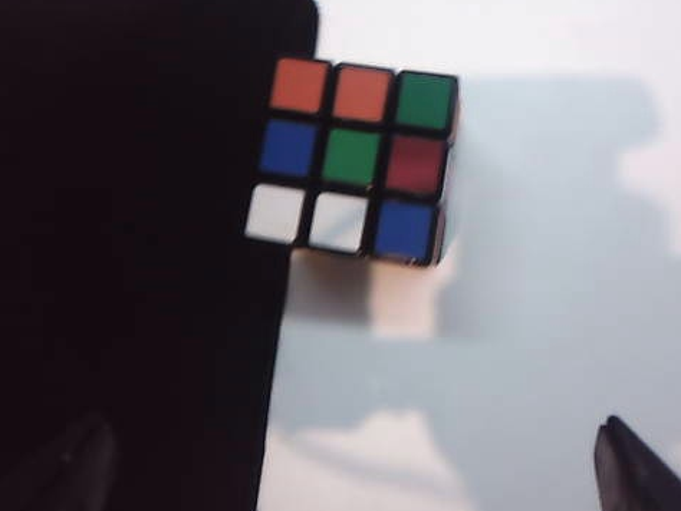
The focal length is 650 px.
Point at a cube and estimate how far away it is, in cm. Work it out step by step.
Position in the image: (358, 138)
Opposite edges: (341, 254), (365, 65)
Size in the image = sqrt((365 - 341)**2 + (254 - 65)**2) = 191 px
Physical size ~ 5.7 cm
Depth = focal length * physical size / size in the image = 650 * 5.7 / 191 = 19.4 cm
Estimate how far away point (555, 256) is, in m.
0.241
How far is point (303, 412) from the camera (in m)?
0.241
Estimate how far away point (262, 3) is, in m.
0.258
